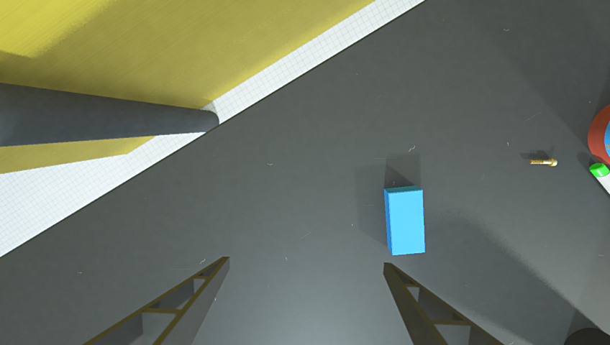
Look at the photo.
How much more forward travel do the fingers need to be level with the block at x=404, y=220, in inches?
around 5.2 in
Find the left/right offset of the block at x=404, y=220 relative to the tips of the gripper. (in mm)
right by 92 mm
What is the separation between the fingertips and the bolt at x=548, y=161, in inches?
around 10.7 in
